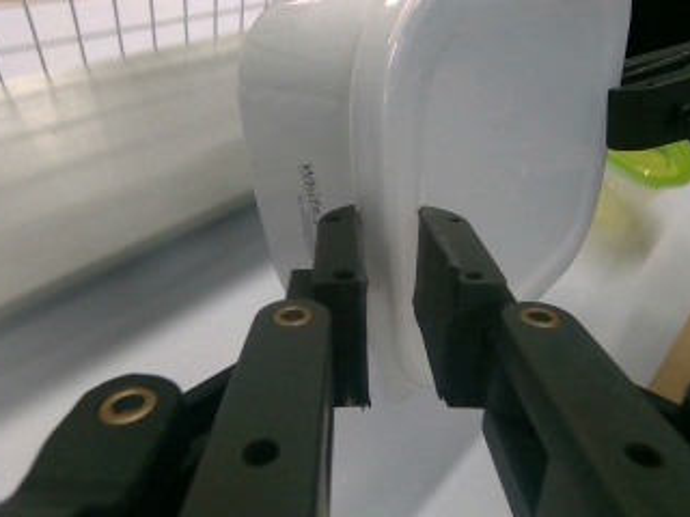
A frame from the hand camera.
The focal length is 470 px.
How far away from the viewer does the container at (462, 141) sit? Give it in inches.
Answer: Approximately 6in
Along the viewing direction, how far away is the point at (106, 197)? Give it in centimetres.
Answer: Approximately 25cm
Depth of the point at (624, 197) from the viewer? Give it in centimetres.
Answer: Approximately 39cm
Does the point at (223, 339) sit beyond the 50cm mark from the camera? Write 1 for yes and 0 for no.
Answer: 0
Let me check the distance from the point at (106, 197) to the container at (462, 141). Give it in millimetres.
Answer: Approximately 194mm
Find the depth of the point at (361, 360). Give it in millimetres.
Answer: Approximately 83mm
